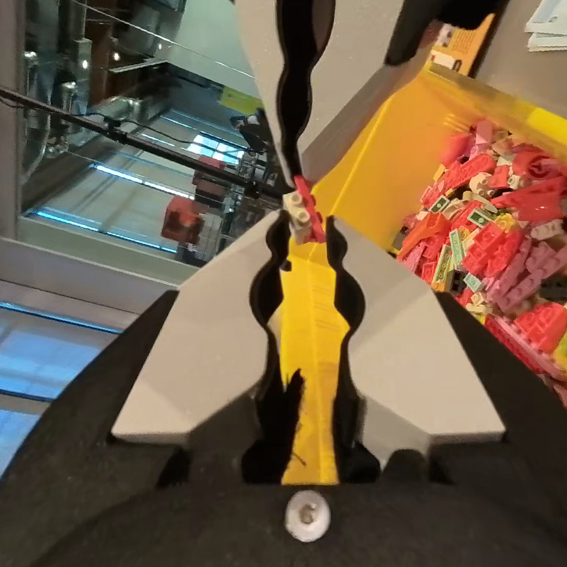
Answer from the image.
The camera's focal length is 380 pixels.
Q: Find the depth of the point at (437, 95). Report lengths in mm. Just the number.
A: 285
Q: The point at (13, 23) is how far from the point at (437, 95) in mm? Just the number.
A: 3144
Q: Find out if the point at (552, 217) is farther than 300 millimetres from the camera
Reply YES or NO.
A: NO.
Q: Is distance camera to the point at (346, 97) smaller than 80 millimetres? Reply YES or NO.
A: NO.
